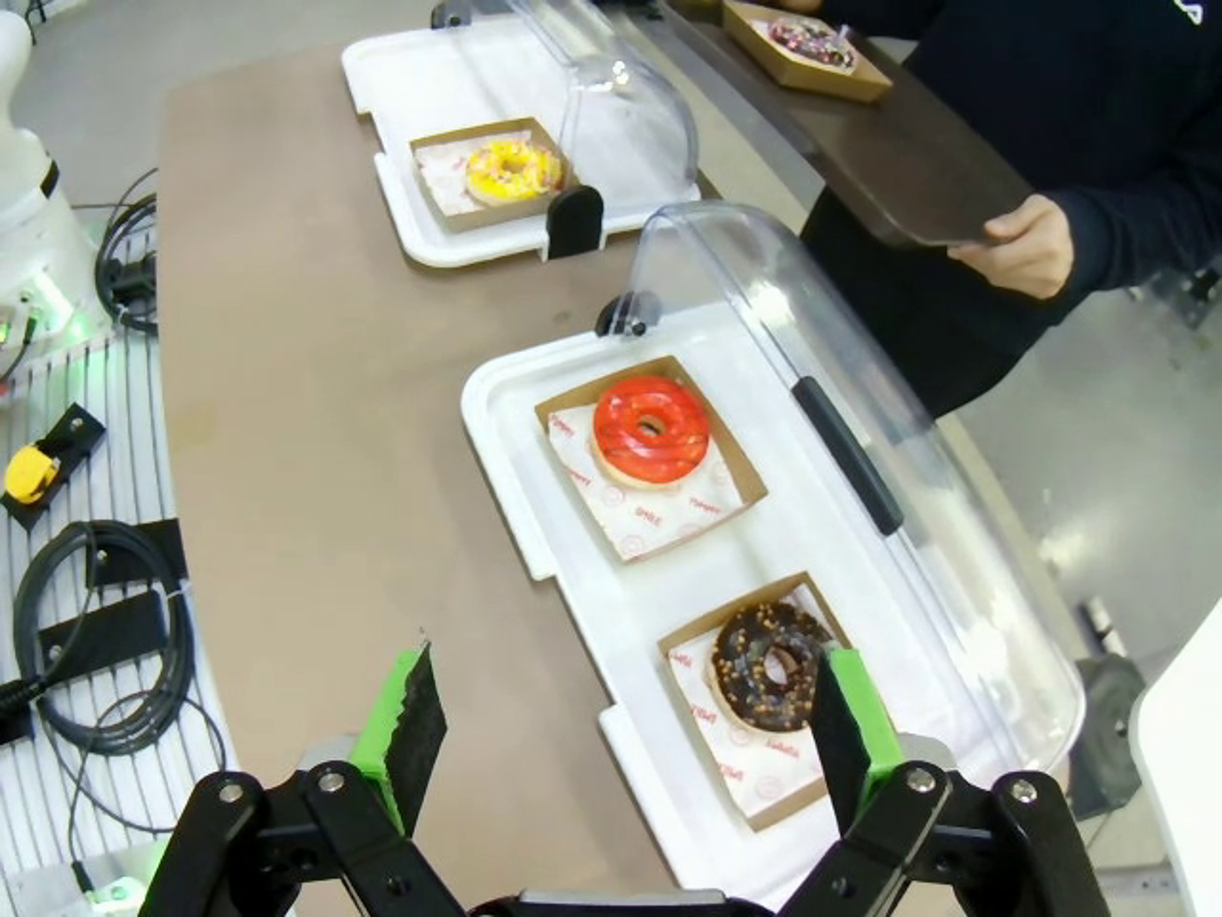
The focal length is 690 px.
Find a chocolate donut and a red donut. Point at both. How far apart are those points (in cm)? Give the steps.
Chocolate donut: at (770, 705), depth ≈ 43.4 cm
Red donut: at (652, 425), depth ≈ 52.3 cm
Difference across the image ≈ 20.5 cm
Depth difference = 52.3 − 43.4 = 8.9 cm
Total distance = √(difference across the image² + depth difference²) = √(20.5² + 8.9²) = 22.3 cm
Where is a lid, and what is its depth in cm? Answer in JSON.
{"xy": [718, 256], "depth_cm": 41.1}
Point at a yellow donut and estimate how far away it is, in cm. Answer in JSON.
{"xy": [506, 170], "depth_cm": 64.0}
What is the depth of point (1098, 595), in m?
1.597
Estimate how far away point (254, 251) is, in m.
0.588
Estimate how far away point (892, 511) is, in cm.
31.7
